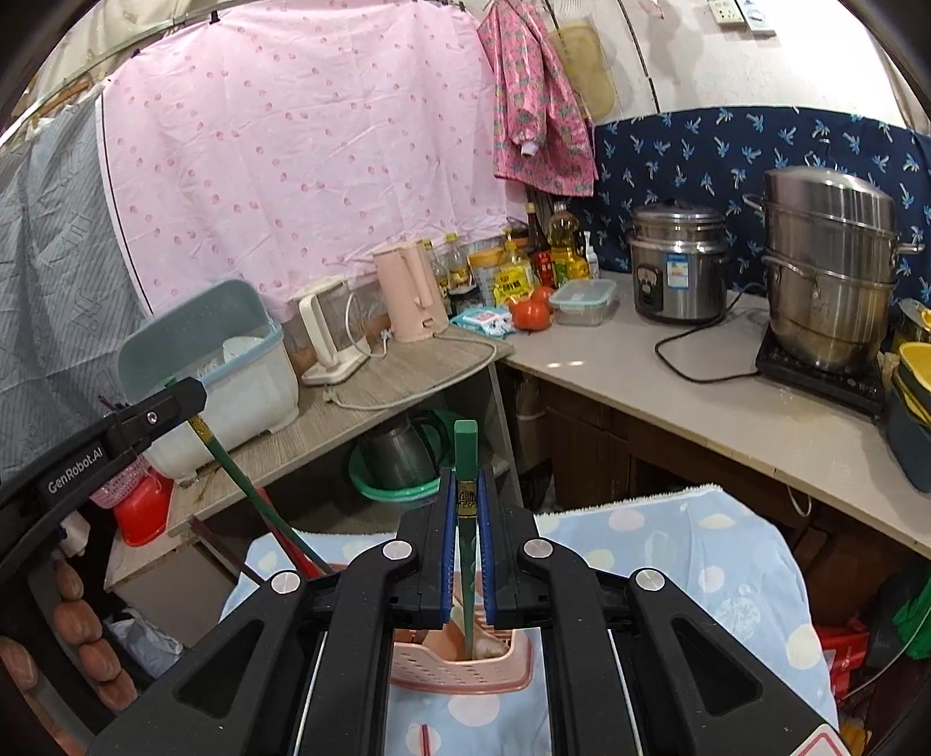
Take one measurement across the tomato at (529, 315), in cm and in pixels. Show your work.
Physical size: about 9.0 cm
Endpoints: (512, 315), (549, 315)
Size in the image = 549 - 512 = 37 px
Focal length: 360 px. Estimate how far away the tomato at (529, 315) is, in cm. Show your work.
Distance from the camera = focal length * physical size / size in the image = 360 * 9.0 / 37 = 87.6 cm
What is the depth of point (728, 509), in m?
0.339
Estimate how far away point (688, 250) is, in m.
0.604
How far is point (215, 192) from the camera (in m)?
0.592
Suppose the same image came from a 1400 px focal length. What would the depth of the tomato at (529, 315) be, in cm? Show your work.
Distance from the camera = focal length * physical size / size in the image = 1400 * 9.0 / 37 = 340.5 cm
